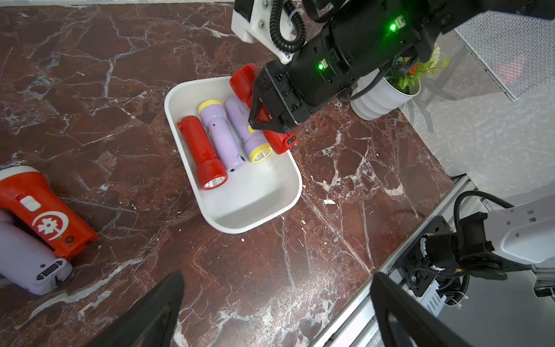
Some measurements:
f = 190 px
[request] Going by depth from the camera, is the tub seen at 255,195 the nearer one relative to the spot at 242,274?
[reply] No.
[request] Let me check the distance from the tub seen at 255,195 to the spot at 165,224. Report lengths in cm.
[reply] 14.9 cm.
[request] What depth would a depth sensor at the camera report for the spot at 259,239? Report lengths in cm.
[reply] 33.1 cm.
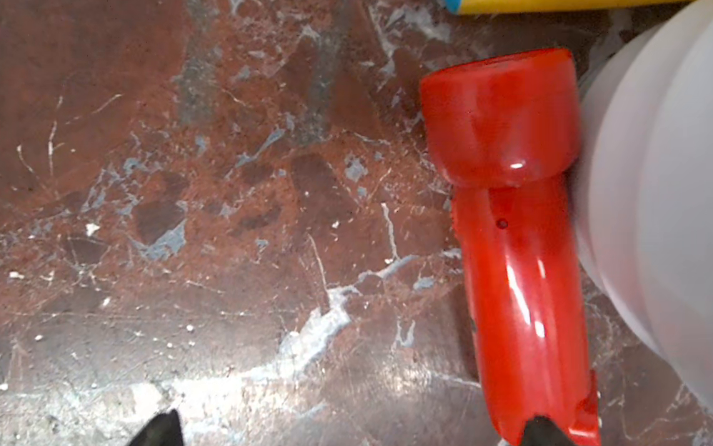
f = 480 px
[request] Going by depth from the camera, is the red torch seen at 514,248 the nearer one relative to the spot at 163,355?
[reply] Yes.
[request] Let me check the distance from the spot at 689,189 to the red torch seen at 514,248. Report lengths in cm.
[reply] 5.4 cm.
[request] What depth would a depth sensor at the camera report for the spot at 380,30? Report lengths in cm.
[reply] 16.3 cm.
